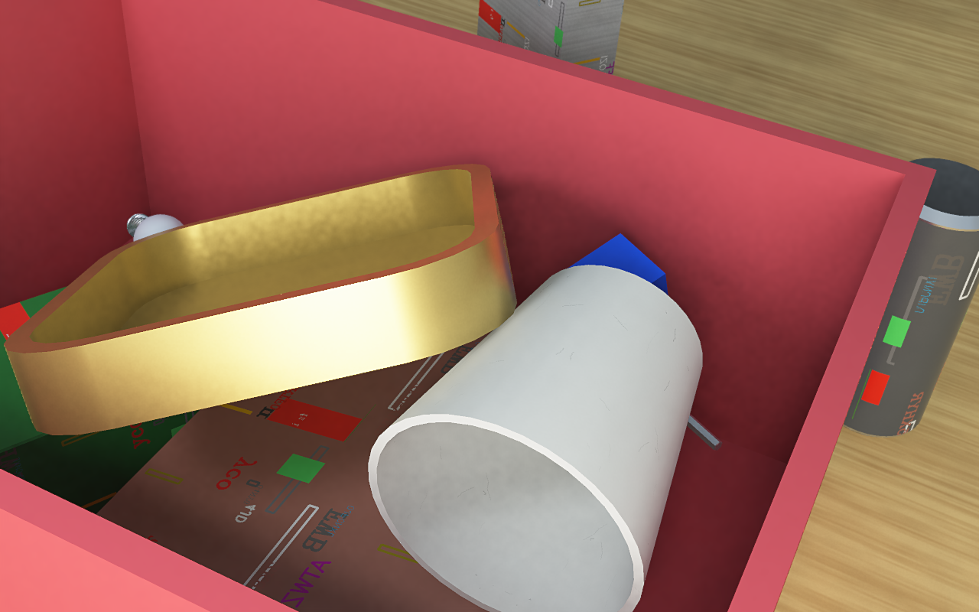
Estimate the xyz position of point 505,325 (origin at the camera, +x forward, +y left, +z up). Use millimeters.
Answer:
(376, -5, -6)

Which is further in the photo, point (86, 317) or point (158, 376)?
point (86, 317)

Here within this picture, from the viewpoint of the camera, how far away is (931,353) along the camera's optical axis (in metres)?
0.55

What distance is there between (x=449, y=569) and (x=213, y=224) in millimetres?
211

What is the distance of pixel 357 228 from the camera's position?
523 millimetres

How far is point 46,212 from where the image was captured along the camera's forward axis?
59.4cm

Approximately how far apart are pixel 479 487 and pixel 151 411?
0.11 m

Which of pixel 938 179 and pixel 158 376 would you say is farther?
pixel 938 179

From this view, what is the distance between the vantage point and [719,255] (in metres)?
0.52

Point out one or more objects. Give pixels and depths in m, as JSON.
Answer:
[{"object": "cup", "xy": [570, 402], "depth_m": 0.336}]

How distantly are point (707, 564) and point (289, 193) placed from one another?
278mm

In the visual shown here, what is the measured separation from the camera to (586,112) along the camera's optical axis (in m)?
0.51

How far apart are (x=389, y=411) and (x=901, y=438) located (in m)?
0.27

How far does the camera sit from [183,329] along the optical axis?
1.175 feet

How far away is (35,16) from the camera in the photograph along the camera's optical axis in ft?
1.78

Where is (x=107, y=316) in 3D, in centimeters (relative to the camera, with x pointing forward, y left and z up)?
(46.5, 14.9, -0.4)

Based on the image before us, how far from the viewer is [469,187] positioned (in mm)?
500

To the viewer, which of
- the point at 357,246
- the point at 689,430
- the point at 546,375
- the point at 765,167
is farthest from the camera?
the point at 689,430
